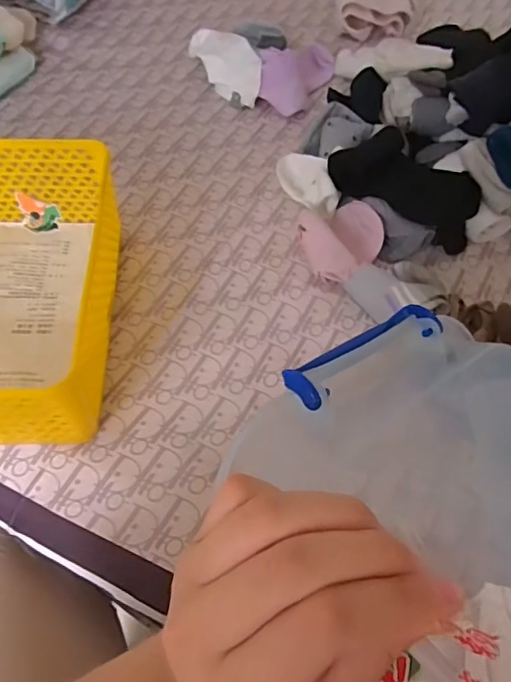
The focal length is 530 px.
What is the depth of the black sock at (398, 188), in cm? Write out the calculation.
Edge pixels: (327, 158), (465, 234)
Actual size ≈ 17.3 cm
Size in pixels = √((465 - 327)² + (234 - 158)²) = 158 px
Distance = focal length × actual size / size in pixels = 530 × 17.3 / 158 = 58.0 cm
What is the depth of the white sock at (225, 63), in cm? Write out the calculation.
Edge pixels: (197, 30), (254, 106)
Actual size ≈ 12.7 cm
Size in pixels = √((254 - 197)² + (106 - 30)²) = 95 px
Distance = focal length × actual size / size in pixels = 530 × 12.7 / 95 = 70.9 cm
